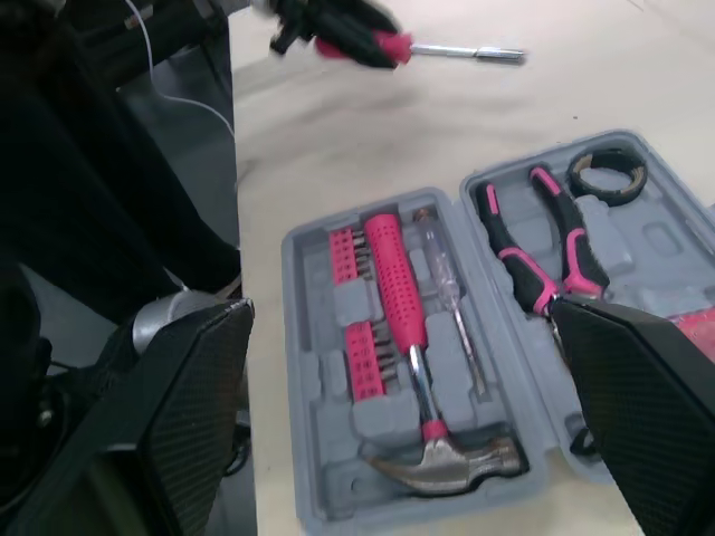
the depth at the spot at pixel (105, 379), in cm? around 31.6 centimetres
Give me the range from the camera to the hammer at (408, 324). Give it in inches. around 9.9 inches
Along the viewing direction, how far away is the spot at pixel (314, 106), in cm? around 43.5 centimetres
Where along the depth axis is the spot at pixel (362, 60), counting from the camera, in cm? around 34.4 centimetres
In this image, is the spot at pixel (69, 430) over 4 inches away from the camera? yes
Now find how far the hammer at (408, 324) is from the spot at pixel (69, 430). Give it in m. around 0.220 metres
